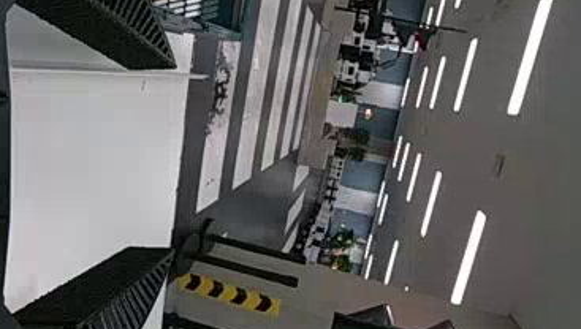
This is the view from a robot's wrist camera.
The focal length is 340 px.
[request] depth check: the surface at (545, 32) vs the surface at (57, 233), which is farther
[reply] I'd go with the surface at (545, 32).
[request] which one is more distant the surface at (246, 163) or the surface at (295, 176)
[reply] Farther: the surface at (295, 176)
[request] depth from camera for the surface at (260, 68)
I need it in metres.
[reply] 3.43 m from the camera.
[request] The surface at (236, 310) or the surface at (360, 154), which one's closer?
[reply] The surface at (236, 310).
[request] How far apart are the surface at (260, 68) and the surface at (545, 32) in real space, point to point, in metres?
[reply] 2.92 m or so.
